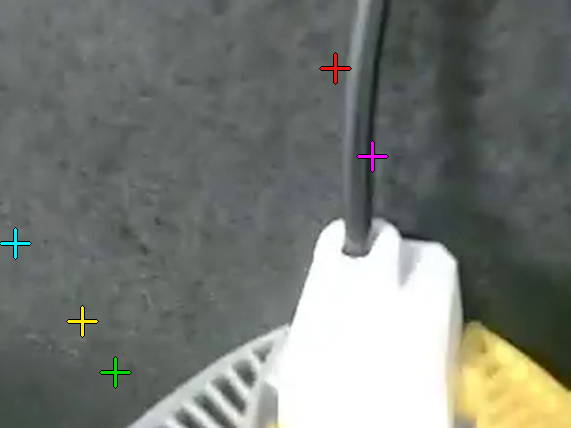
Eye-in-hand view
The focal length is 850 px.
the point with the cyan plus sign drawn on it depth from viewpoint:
17 centimeters
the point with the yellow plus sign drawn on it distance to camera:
17 centimeters
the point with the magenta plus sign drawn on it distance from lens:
10 centimeters
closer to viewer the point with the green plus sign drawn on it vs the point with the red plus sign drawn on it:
the point with the red plus sign drawn on it
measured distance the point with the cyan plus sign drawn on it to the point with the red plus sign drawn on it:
8 centimeters
